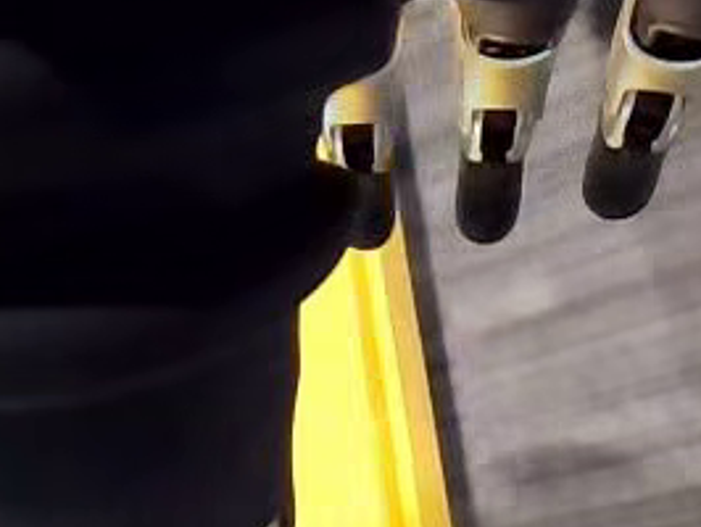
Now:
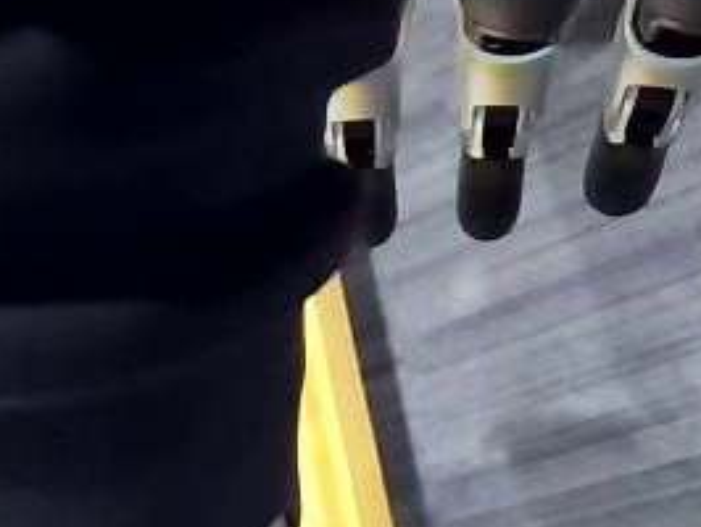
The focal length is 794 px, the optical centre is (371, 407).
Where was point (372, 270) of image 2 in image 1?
[431, 266]
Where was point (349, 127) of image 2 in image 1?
on the gripper
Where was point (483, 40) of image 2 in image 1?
on the gripper
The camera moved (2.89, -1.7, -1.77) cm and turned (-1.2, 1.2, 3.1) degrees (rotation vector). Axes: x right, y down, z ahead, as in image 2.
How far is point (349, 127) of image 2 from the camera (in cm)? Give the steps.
Match in image 1: it moves with the camera, so can't triangulate
Depth ≈ 15.0 cm
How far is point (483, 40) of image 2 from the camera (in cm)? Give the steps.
Match in image 1: it moves with the camera, so can't triangulate
Depth ≈ 14.4 cm
